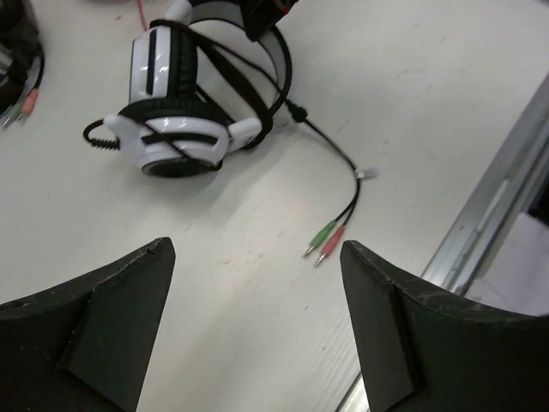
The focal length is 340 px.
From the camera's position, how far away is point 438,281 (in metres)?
0.325

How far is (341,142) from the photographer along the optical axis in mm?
377

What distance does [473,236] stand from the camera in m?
0.342

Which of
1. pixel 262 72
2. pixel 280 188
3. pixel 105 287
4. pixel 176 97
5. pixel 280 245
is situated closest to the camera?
pixel 105 287

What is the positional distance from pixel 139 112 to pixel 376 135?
25.2 centimetres

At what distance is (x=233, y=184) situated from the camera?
1.170 feet

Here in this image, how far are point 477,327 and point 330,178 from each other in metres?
0.314

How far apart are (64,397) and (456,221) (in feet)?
1.196

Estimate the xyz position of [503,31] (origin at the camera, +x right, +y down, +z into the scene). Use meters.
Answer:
(0.312, -0.235, 0.440)

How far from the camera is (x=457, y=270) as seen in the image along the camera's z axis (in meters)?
0.328

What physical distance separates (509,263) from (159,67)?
37.9 centimetres

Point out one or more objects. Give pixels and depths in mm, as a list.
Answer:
- cups (176,112): 280 mm

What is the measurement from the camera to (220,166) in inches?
13.94

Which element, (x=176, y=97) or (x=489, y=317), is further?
(x=176, y=97)

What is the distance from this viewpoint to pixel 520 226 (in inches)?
13.49

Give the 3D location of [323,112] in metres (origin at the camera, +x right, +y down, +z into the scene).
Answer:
(0.065, -0.113, 0.391)

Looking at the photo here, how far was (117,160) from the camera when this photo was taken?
36.5 cm

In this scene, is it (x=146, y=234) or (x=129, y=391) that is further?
(x=146, y=234)
